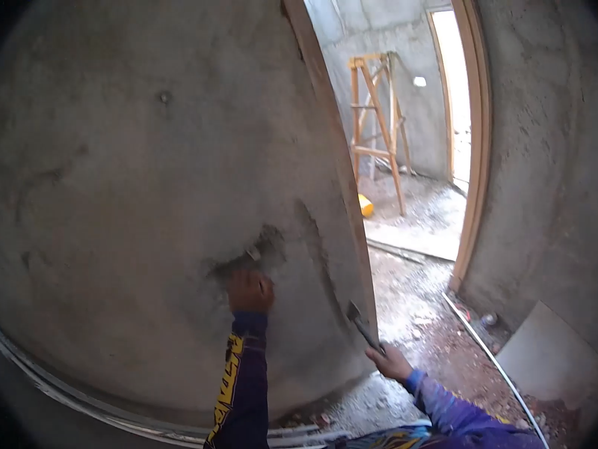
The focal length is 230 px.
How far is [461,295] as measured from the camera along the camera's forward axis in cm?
125.7

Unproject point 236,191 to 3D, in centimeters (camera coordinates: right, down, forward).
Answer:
(-11.0, -5.8, 39.3)

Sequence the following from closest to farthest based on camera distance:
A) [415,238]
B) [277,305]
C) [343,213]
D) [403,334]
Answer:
1. [343,213]
2. [277,305]
3. [403,334]
4. [415,238]

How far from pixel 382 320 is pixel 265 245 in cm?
136.2

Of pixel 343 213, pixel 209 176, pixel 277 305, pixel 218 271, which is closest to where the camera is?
pixel 209 176

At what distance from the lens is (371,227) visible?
2.249m

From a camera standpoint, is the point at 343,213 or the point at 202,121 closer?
the point at 202,121

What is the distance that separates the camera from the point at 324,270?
589 millimetres

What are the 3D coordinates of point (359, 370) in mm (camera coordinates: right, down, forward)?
(339, 835, 1089)

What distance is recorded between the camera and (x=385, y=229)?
219.4 centimetres

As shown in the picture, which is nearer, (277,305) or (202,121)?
(202,121)

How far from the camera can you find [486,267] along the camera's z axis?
102.2 cm

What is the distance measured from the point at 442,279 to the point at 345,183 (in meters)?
1.542

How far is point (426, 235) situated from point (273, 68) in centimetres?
206.7

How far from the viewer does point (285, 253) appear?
0.514 meters

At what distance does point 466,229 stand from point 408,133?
1862mm

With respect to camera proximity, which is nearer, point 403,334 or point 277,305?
point 277,305

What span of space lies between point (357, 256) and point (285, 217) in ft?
0.851

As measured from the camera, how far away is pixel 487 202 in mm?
876

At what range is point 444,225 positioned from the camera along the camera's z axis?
191.6 centimetres

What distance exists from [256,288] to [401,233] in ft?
6.393

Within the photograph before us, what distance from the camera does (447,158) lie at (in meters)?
2.138

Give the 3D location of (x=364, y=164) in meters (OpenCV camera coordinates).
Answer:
(0.900, -0.822, 2.990)
